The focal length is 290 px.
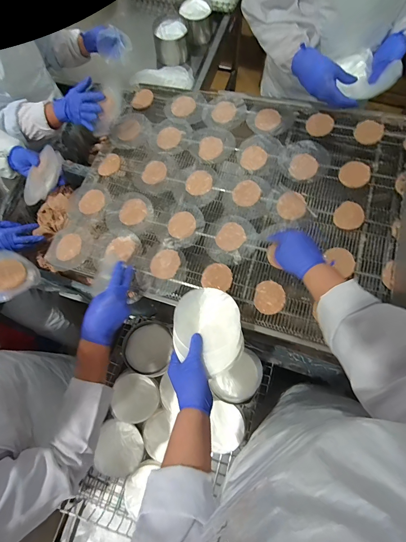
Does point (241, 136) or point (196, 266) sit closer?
point (196, 266)

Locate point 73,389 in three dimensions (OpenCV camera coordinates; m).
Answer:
(-0.237, 0.217, 0.526)

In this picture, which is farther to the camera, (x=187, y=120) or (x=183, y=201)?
(x=187, y=120)

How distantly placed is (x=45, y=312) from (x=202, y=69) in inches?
44.38

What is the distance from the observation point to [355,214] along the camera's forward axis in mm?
657

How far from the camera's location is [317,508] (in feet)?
0.557

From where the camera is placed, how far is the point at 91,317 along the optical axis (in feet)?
1.837

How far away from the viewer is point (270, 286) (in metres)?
0.620

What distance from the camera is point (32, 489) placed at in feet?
1.438

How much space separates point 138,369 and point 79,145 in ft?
2.747

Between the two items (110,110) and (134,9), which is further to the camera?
(134,9)

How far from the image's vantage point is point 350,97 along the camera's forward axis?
27.45 inches

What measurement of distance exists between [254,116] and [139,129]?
0.325m

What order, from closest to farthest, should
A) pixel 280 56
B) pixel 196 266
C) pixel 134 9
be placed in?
pixel 196 266 → pixel 280 56 → pixel 134 9

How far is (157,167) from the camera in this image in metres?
0.764

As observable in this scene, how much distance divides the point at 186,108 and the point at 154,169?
0.699ft

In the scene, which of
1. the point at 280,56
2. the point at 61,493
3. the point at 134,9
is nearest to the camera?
the point at 61,493

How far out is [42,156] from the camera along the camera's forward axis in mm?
729

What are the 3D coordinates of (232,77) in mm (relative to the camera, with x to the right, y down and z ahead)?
(209, -1366, 2036)

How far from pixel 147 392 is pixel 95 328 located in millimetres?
354

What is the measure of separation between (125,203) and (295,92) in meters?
0.636

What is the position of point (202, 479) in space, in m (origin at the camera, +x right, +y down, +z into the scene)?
(0.000, 0.270, 0.373)

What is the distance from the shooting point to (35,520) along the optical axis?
1.414 ft
